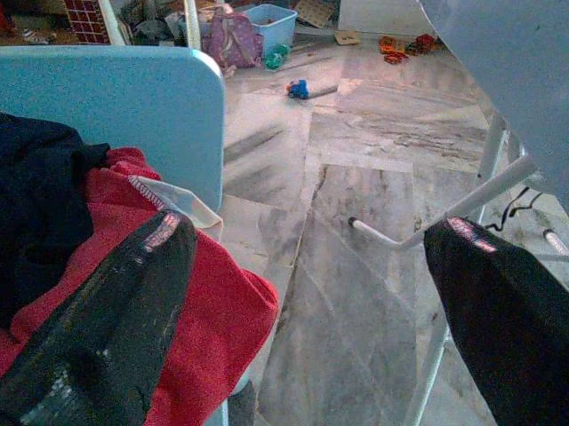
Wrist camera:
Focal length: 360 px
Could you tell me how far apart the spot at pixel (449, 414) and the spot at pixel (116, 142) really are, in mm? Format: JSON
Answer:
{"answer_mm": 761}
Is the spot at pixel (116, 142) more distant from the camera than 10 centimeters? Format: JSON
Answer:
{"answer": true}
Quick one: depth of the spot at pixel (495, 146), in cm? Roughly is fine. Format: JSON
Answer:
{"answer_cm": 54}
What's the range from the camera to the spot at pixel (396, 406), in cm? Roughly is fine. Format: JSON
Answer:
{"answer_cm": 71}
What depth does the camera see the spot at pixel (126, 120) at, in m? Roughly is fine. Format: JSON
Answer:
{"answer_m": 0.31}
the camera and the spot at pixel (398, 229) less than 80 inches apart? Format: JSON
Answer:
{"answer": true}
